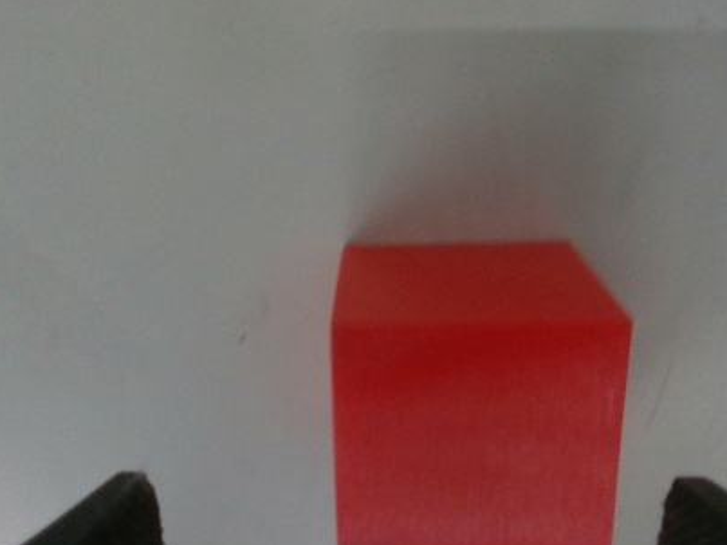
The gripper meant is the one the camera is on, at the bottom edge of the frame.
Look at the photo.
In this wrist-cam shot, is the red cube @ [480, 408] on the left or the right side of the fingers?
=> right
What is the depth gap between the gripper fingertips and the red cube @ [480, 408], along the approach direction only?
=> 16 millimetres
